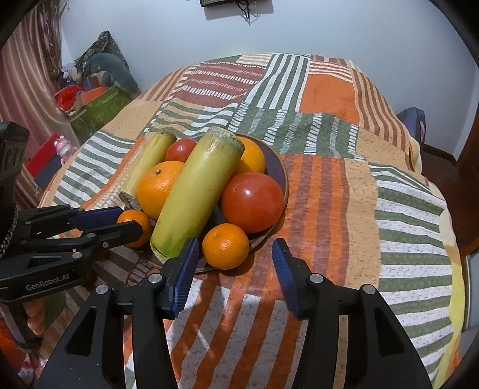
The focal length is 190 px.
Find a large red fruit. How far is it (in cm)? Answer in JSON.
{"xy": [251, 197], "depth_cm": 13.1}
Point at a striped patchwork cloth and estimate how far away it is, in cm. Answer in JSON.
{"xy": [365, 219], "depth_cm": 14.3}
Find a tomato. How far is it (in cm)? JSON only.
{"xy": [180, 150], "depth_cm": 20.4}
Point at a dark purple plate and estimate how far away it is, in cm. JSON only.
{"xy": [275, 166], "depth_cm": 19.2}
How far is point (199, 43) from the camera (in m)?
0.874
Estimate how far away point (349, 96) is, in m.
0.283
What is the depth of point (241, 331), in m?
0.109
